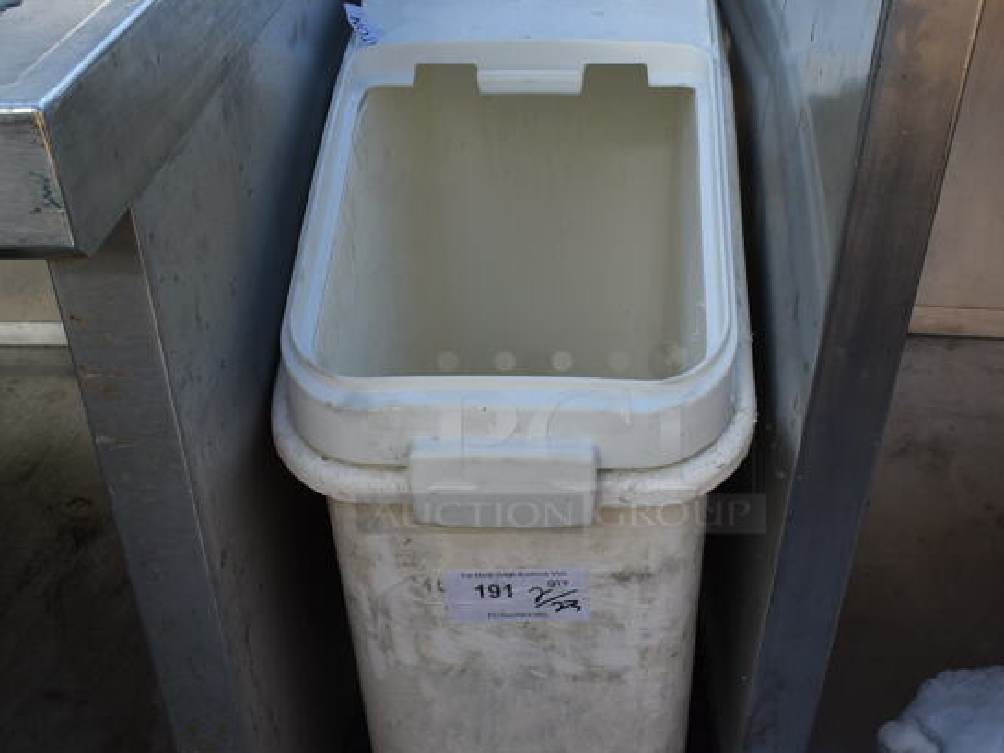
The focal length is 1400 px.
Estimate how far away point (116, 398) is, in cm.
83.3
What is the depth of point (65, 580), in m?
1.394
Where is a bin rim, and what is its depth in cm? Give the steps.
Position in the image: (608, 479)
Opposite edges: (288, 464), (748, 446)
Size in pixels = sqrt((748 - 288)^2 + (464 - 446)^2) = 460 px
Physical size ≈ 30.9 cm
Depth = focal length * physical size / size in pixels = 1400 * 30.9 / 460 = 94.0 cm
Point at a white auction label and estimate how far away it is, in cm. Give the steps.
Position in the image: (514, 595)
Opposite edges: (444, 595), (584, 593)
Size in pixels = sqrt((584 - 444)^2 + (595 - 593)^2) = 140 px
Physical size ≈ 10.1 cm
Depth = focal length * physical size / size in pixels = 1400 * 10.1 / 140 = 101.0 cm
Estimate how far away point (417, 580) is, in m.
1.003
